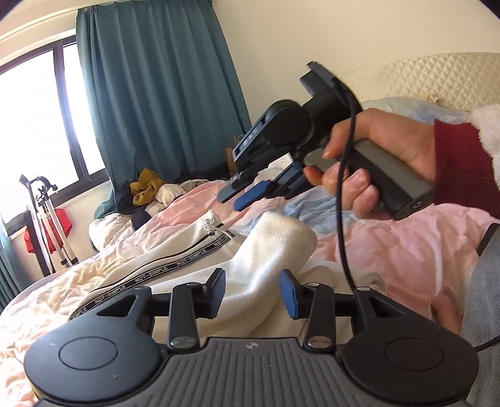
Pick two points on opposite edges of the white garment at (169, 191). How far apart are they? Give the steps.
True span ≈ 14.4 cm
Endpoints: (158, 201), (178, 185)
Span in pixels = √((178 - 158)² + (201 - 185)²) = 26 px
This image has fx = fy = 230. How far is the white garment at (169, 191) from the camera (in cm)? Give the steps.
Distance from the camera = focal length × true span / span in pixels = 230 × 14.4 / 26 = 127.4 cm
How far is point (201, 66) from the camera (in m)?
1.78
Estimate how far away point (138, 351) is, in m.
0.05
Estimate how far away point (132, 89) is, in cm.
140.8
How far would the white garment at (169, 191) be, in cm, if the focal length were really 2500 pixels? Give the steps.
Distance from the camera = focal length × true span / span in pixels = 2500 × 14.4 / 26 = 1384.6 cm
